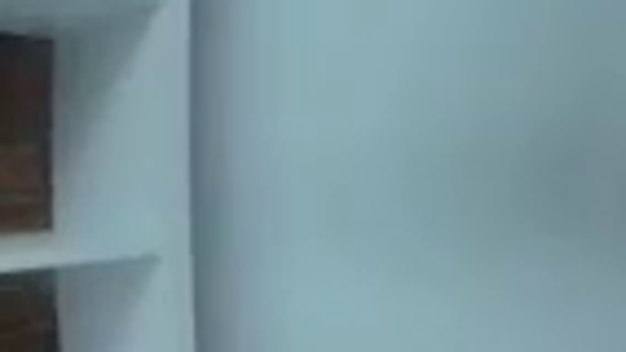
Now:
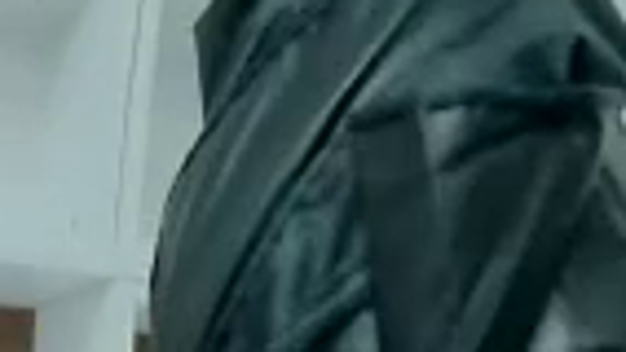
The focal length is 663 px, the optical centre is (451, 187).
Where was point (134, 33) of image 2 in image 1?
out of view
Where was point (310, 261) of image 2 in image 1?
moved
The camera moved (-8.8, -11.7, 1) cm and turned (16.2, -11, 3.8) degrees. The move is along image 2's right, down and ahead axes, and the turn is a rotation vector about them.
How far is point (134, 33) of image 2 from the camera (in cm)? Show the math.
In image 1: out of view, so can't triangulate
Depth ≈ 52.2 cm
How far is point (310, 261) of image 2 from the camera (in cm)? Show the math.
In image 1: it moved, so can't triangulate
Depth ≈ 8.4 cm
